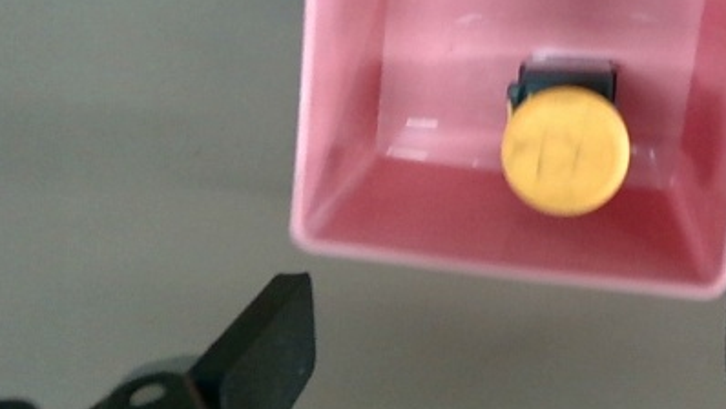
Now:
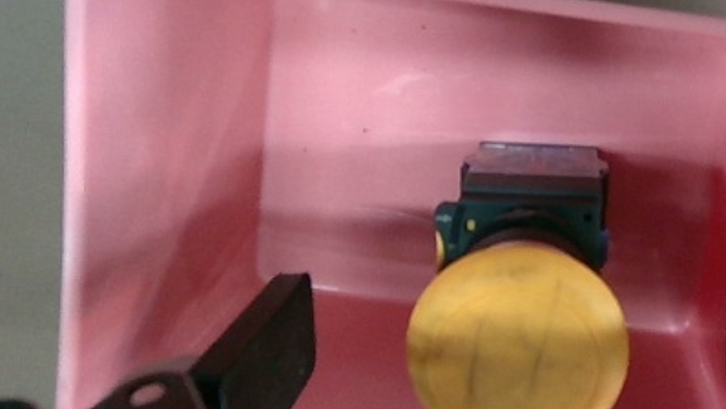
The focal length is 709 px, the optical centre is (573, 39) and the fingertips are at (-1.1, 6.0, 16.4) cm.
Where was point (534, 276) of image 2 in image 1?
[575, 104]
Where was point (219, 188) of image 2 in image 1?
[360, 85]
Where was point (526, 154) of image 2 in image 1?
[562, 59]
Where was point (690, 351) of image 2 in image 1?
[672, 197]
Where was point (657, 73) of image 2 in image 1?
[648, 7]
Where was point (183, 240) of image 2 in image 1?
[344, 117]
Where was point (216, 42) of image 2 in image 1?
out of view
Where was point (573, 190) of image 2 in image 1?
[594, 75]
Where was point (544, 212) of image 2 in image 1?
[578, 82]
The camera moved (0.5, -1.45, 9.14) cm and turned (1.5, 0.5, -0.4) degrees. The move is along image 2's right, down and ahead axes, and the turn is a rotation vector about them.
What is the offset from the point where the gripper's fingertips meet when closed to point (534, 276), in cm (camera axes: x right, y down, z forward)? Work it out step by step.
In image 1: (575, 104)
Lens distortion: small
Without the rotation = (575, 104) rotated by (-1.5, -0.5, 0.4) degrees = (568, 123)
Parallax in y = 123 - 276 = -153 px
Pixels from centre = 123 - 39 = 84 px
Depth = (focal length * move down - pixels from centre * move ahead) / parallax = (709 * (-1.45) - 84 * 9.14) / (-153) = (-1028.05 - 767.76) / (-153) = -1795.81 / (-153) = 11.7 cm
Right of the camera = (x - centre x) * depth / focal length = (534 - 573) * 11.7 / 709 = -0.6 cm
Down from the camera = (y - centre y) * depth / focal length = (276 - 39) * 11.7 / 709 = 3.9 cm
From the fingertips = (right, down, depth) - fingertips = (-0.6, 3.9, 11.7) - (-1.1, 6.0, 16.4) = (0.5, -2.1, -4.7) cm
Between the fingers? no
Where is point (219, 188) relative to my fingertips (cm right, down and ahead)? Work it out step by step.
In image 1: (360, 85)
Lens distortion: small
Without the rotation = (360, 85) rotated by (-1.5, -0.5, 0.4) degrees = (352, 102)
Parallax in x = 352 - 219 = 133 px
Pixels from centre = 352 - 573 = -221 px
Depth = (focal length * move right - pixels from centre * move ahead) / parallax = (709 * 0.5 - (-221) * 9.14) / 133 = (354.5 - (-2019.94)) / 133 = 2374.44 / 133 = 17.9 cm
Right of the camera = (x - centre x) * depth / focal length = (219 - 573) * 17.9 / 709 = -8.9 cm
Down from the camera = (y - centre y) * depth / focal length = (188 - 39) * 17.9 / 709 = 3.8 cm
From the fingertips = (right, down, depth) - fingertips = (-8.9, 3.8, 17.9) - (-1.1, 6.0, 16.4) = (-7.8, -2.2, 1.5) cm
Between the fingers? no
